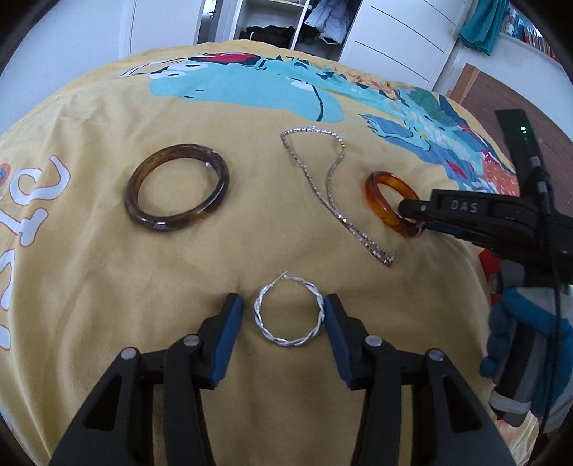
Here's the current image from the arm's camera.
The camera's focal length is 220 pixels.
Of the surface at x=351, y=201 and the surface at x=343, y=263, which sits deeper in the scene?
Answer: surface at x=351, y=201
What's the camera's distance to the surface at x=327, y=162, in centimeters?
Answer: 19.0
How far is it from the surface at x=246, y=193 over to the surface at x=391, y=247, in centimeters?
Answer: 11.3
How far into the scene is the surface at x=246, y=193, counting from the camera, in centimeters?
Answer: 14.3
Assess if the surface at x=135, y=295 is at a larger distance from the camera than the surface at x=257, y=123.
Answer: no
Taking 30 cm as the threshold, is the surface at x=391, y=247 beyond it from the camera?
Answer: no
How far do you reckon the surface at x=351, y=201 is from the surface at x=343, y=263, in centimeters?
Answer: 6.1
